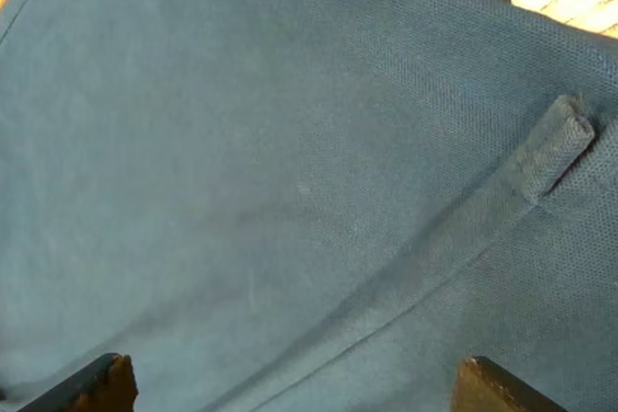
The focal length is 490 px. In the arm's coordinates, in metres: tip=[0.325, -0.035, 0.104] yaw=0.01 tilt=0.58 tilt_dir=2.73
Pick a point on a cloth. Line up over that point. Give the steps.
Cloth: pixel (285, 174)
Spot straight below the gripper: (444, 242)
Gap right in the image ≈ -0.073 m
Gap up in the image ≈ 0.021 m
Image right, in the arm's axes = (cos(yaw), sin(yaw)) = (cos(0.01), sin(0.01)) = (1.000, 0.010)
Image up, in the arm's axes = (-sin(yaw), cos(yaw)) = (-0.010, 1.000)
Move = gap right × image right + gap up × image up = -0.073 × (1.000, 0.010) + 0.021 × (-0.010, 1.000) = (-0.073, 0.020) m
Goal = tip + move = (0.325, -0.035) + (-0.073, 0.020) = (0.252, -0.015) m
Distance to move = √((-0.073)² + 0.020²) = 0.076 m
Lined up before the move (within 0.02 m)? 0.076 ≥ 0.02, so no
